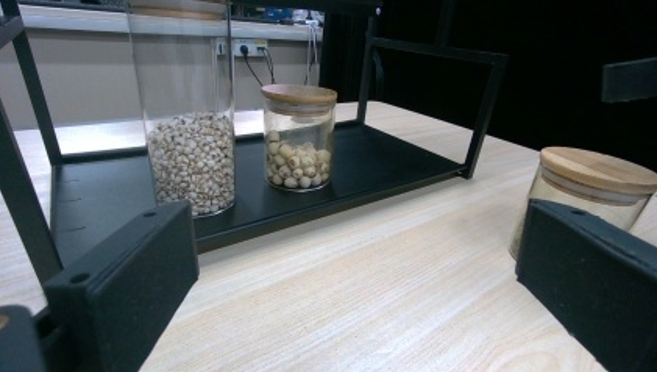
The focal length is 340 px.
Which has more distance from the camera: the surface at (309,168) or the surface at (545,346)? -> Between the surface at (545,346) and the surface at (309,168), the one lying at greater depth is the surface at (309,168).
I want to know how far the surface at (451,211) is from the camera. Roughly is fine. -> From where the picture was taken, the surface at (451,211) is about 34 centimetres away.
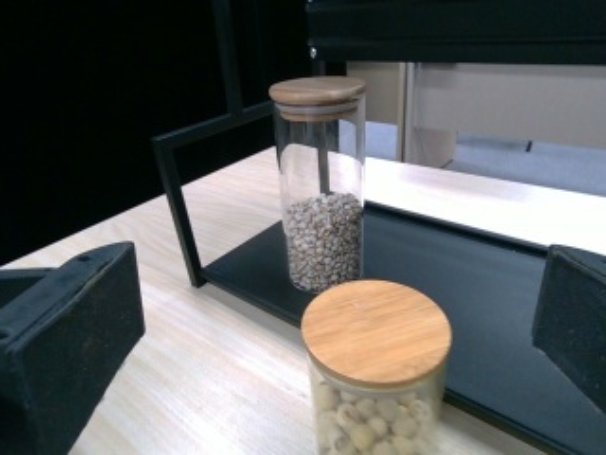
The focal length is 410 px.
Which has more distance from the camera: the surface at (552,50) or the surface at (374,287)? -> Between the surface at (374,287) and the surface at (552,50), the one lying at greater depth is the surface at (552,50).
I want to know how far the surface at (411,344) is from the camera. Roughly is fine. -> From where the picture was taken, the surface at (411,344) is about 19 centimetres away.
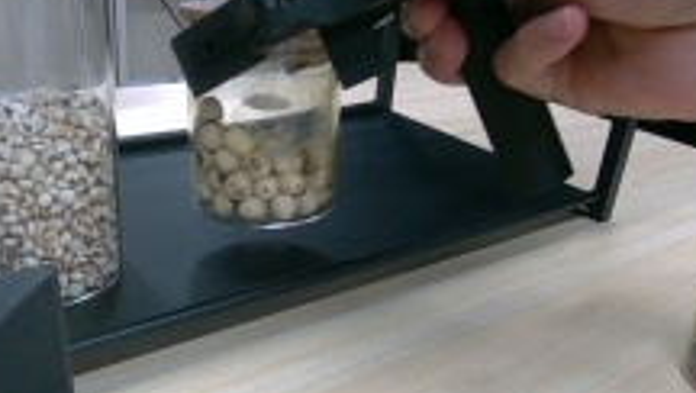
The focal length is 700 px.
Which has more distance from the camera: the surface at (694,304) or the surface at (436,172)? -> Between the surface at (436,172) and the surface at (694,304), the one lying at greater depth is the surface at (436,172).
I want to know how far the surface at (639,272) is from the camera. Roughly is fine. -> From where the picture was taken, the surface at (639,272) is about 37 centimetres away.
